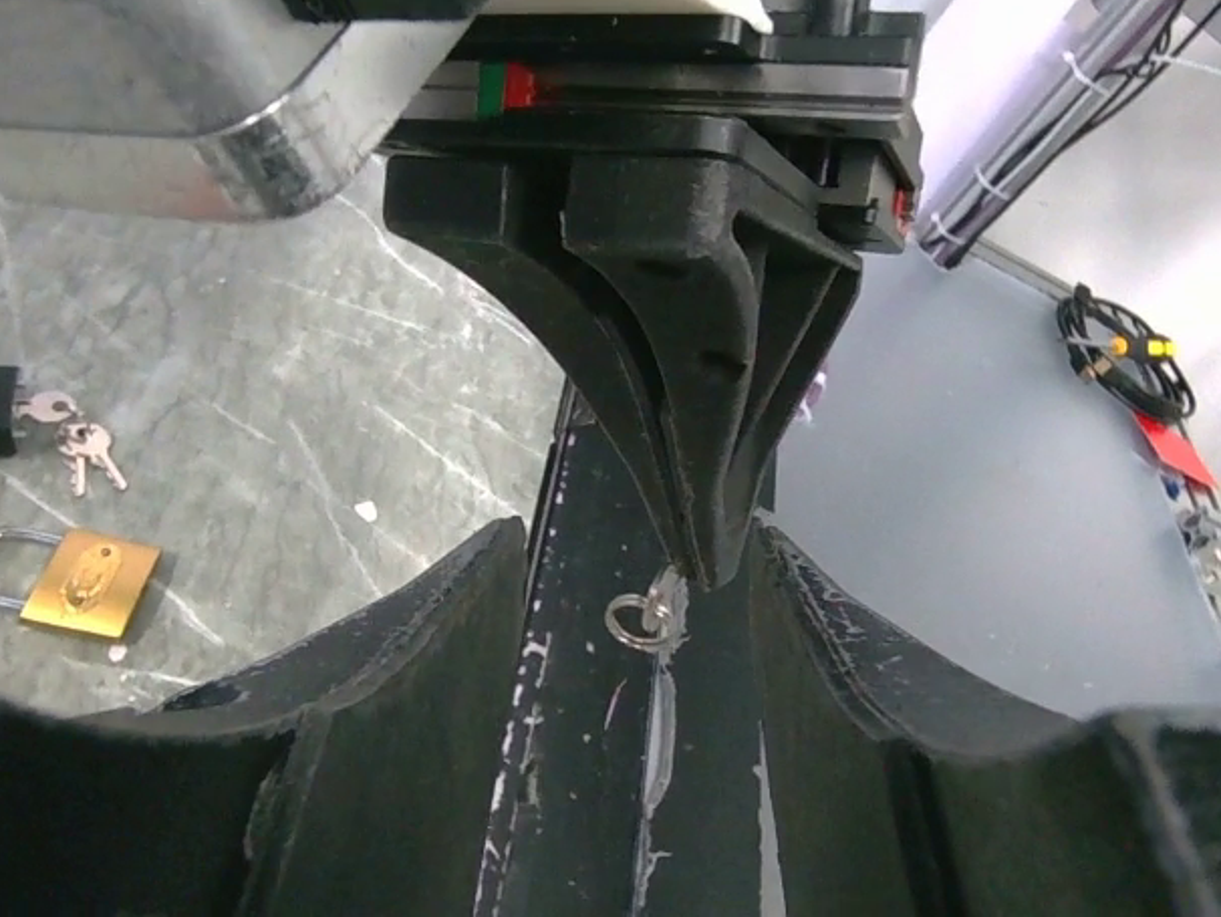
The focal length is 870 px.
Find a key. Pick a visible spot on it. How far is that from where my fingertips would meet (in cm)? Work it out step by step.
Where the fingertips would meet: at (635, 541), depth ≈ 14.9 cm
Key: at (87, 438), depth ≈ 33.9 cm
Forward = object depth - fingertip depth = 33.9 - 14.9 = 19.0 cm
Right of the fingertips ≈ -22.3 cm
Down from the fingertips ≈ -1.8 cm
Distance = √(forward² + right² + down²) = √(19.0² + (-22.3)² + (-1.8)²) = 29.4 cm
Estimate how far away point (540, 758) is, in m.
0.346
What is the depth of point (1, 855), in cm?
3.9
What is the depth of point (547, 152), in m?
0.110
